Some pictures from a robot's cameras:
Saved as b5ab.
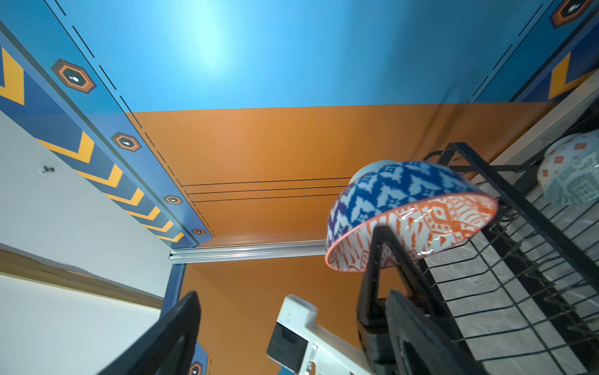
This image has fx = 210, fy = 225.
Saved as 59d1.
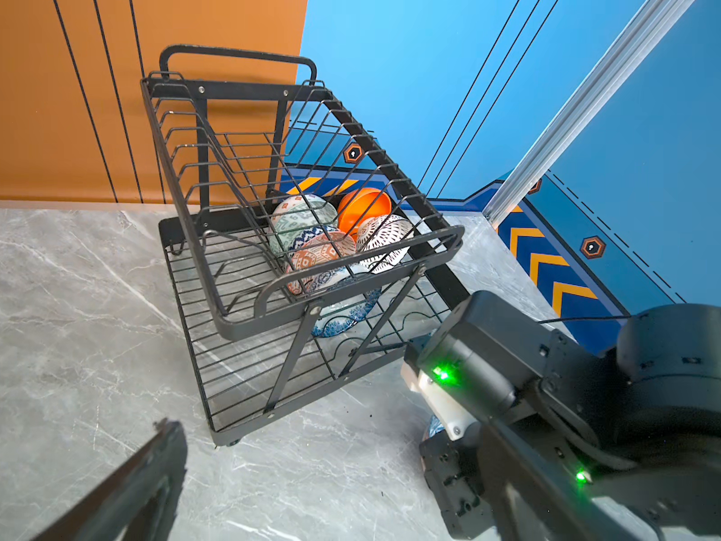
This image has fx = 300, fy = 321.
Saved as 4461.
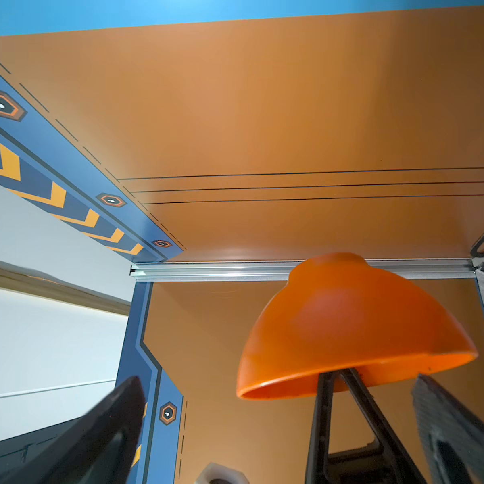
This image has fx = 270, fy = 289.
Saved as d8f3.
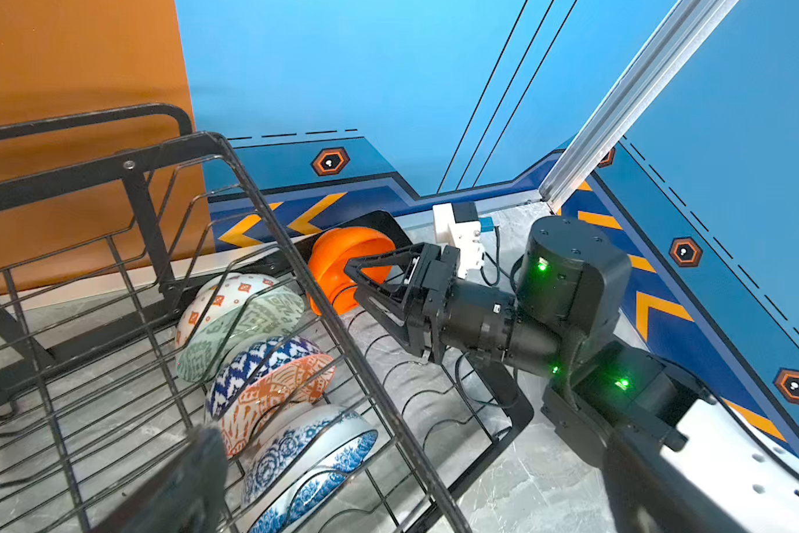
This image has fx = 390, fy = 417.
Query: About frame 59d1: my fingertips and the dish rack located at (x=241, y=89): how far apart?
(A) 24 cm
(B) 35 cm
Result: B
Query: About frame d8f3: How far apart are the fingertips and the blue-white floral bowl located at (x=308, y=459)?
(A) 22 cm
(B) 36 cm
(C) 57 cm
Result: A
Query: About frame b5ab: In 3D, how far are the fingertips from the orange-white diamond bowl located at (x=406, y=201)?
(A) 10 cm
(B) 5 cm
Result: A
